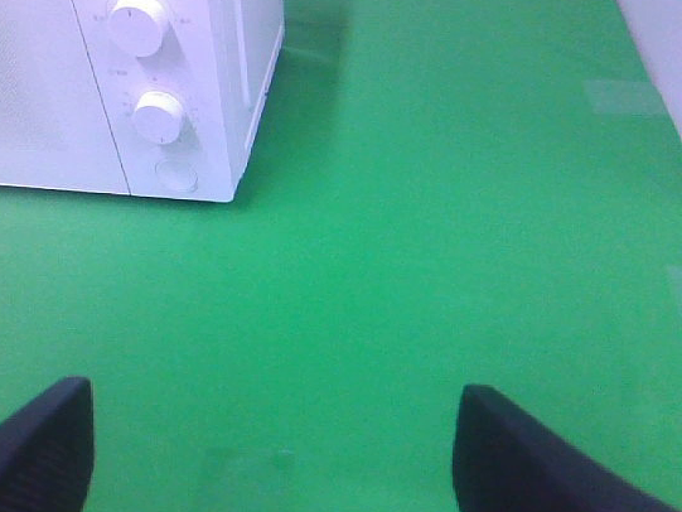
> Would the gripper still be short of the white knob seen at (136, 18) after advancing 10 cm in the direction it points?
yes
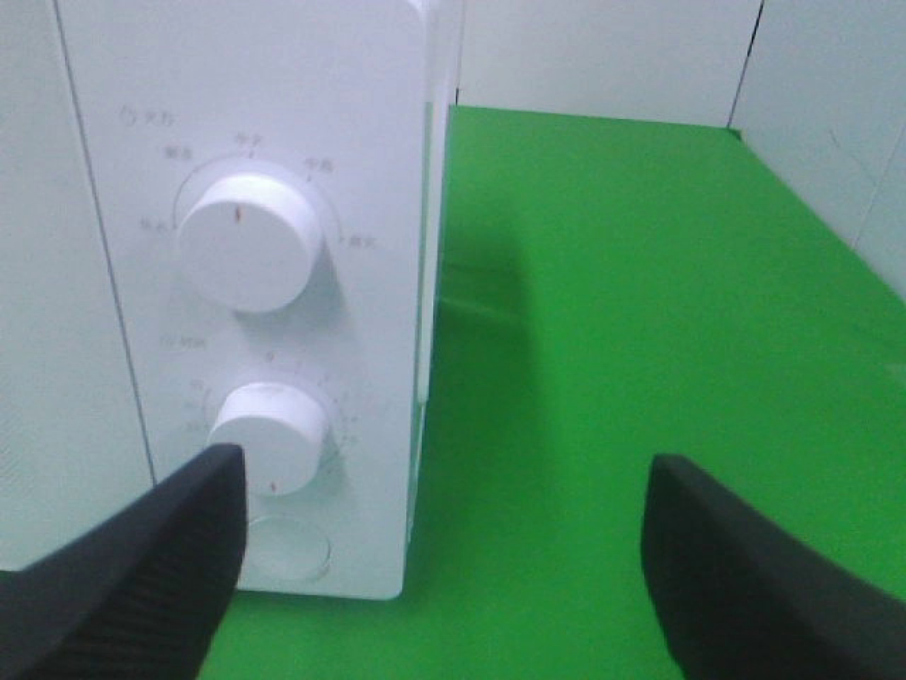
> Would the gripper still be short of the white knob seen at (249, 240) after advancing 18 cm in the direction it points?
no
